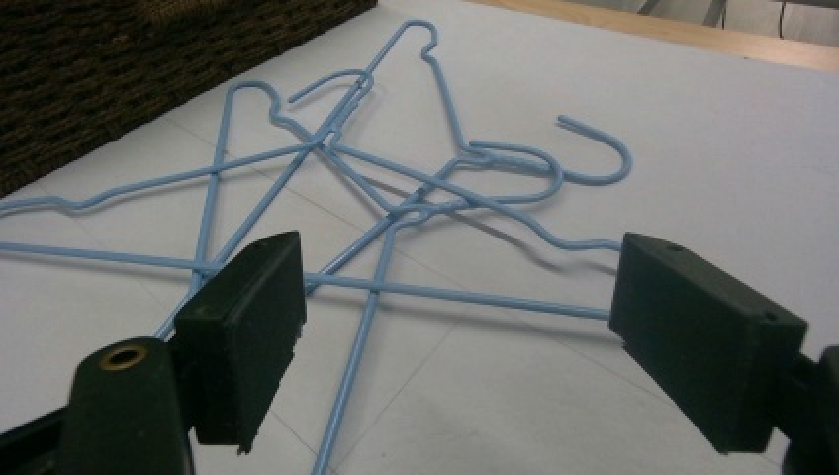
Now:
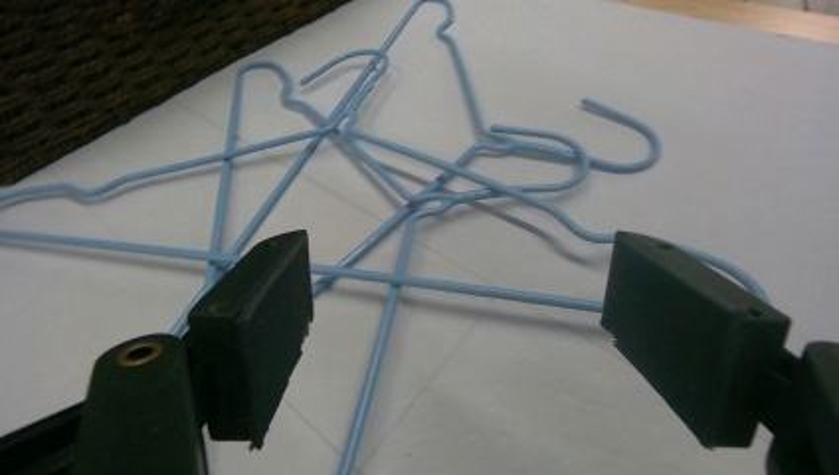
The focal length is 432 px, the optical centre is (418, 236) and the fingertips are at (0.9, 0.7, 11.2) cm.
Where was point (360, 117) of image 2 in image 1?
[344, 133]
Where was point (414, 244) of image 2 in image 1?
[394, 252]
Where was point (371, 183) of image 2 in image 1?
[353, 195]
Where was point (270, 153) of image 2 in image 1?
[256, 167]
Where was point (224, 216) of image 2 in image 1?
[210, 227]
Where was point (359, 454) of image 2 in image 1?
[334, 454]
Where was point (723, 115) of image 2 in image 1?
[691, 131]
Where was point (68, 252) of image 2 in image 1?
[54, 262]
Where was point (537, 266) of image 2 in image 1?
[512, 273]
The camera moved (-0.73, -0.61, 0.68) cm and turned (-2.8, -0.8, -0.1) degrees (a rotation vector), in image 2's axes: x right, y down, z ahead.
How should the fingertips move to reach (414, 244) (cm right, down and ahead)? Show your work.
Match in image 1: (394, 252)
Lens distortion: small
Without the rotation = (394, 252) rotated by (2.8, 0.8, 0.1) degrees = (400, 231)
Shift in x = 400 - 414 = -14 px
Pixels from centre = 400 - 418 = -18 px
Depth = (focal length * move right - pixels from centre * move ahead) / shift = (432 * (-0.73) - (-18) * 0.68) / (-14) = (-315.36 - (-12.24)) / (-14) = -303.12 / (-14) = 21.7 cm
Right of the camera = (x - centre x) * depth / focal length = (414 - 418) * 21.7 / 432 = -0.2 cm
Down from the camera = (y - centre y) * depth / focal length = (244 - 236) * 21.7 / 432 = 0.4 cm
Offset = (right, down, depth) - fingertips = (-0.2, 0.4, 21.7) - (0.9, 0.7, 11.2) = (-1.1, -0.3, 10.5) cm
Is that point where the fingertips would close? no
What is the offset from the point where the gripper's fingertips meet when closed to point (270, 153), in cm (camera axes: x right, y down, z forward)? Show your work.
Match in image 1: (256, 167)
Lens distortion: small
Without the rotation = (256, 167) rotated by (2.8, 0.8, 0.1) degrees = (262, 145)
Shift in x = 262 - 270 = -8 px, too small to triangulate
Estimated depth ~ 26.7 cm
Right of the camera = (x - centre x) * depth / focal length = (270 - 418) * 26.7 / 432 = -9.1 cm
Down from the camera = (y - centre y) * depth / focal length = (153 - 236) * 26.7 / 432 = -5.1 cm
Offset = (right, down, depth) - fingertips = (-9.1, -5.1, 26.7) - (0.9, 0.7, 11.2) = (-10.0, -5.8, 15.5) cm
Is that point where the fingertips would close? no
